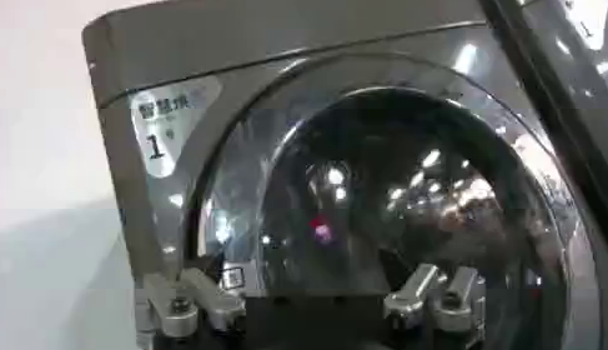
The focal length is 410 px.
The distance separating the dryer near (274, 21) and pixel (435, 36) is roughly twenty-eight centimetres.
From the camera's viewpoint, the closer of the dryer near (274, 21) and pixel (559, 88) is the dryer near (274, 21).
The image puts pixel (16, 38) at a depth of one hundred twenty-six centimetres.
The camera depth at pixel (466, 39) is seventy centimetres.
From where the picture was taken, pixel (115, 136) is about fifty-one centimetres away.
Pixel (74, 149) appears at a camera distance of one hundred twenty-one centimetres.
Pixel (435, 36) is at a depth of sixty-nine centimetres.
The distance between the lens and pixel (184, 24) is fifty-six centimetres.
